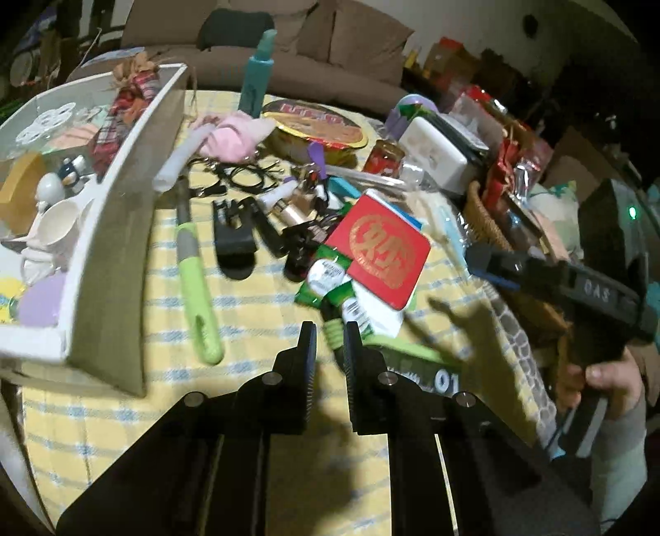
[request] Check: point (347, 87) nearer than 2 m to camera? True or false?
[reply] true
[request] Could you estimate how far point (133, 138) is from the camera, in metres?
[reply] 0.115 m
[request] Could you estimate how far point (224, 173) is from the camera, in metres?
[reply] 0.261 m
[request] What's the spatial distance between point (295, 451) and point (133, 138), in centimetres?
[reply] 23.7 cm
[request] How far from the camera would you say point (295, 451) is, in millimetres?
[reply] 138 mm
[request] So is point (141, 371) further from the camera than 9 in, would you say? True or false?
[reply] false
